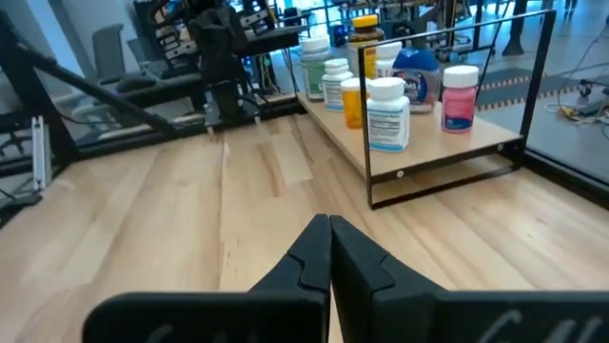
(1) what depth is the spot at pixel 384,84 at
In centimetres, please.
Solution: Approx. 35.7cm
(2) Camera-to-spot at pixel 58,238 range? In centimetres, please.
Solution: Approx. 41.7cm
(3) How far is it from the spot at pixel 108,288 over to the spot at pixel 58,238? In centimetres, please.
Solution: Approx. 16.4cm
